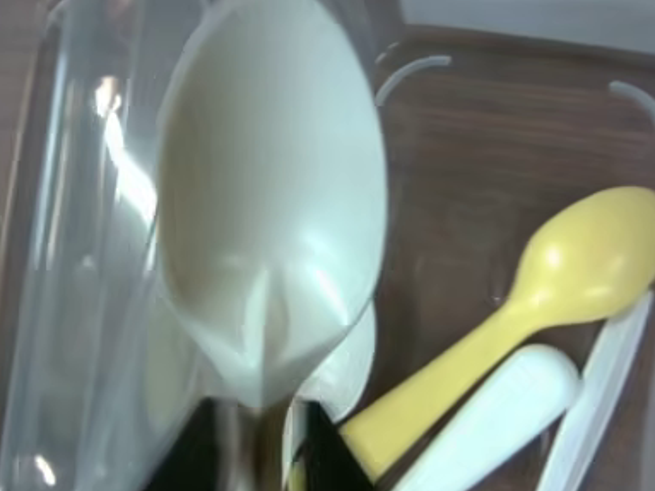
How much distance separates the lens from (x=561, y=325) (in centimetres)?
19.6

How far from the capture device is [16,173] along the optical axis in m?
0.273

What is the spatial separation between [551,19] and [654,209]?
6.8cm

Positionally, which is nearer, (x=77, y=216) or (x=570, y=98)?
(x=570, y=98)

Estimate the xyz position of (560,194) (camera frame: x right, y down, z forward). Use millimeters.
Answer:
(79, -18, 201)

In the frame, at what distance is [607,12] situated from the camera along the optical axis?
6.76 inches

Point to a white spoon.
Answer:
(269,206)

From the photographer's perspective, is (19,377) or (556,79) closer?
(556,79)

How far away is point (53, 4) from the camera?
10.95 inches

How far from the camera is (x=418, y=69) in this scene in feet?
0.714

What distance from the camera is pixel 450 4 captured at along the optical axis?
190 millimetres

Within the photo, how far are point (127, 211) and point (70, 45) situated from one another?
9.9 centimetres

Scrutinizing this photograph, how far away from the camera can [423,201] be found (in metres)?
0.214

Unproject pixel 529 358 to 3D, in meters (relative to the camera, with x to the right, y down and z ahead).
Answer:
(0.064, 0.036, 0.188)

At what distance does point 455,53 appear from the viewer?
21.2 cm

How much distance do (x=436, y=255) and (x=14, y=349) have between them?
20.8 centimetres

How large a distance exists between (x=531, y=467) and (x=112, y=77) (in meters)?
0.243

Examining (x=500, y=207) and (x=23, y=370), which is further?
(x=23, y=370)
